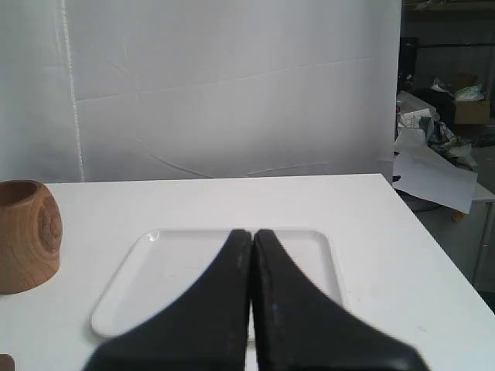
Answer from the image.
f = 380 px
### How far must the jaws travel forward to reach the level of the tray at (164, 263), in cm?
31.8 centimeters

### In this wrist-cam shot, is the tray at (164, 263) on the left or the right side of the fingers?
left

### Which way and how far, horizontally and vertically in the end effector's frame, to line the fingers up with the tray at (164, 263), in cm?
10.4 centimeters left; 21.0 centimeters down

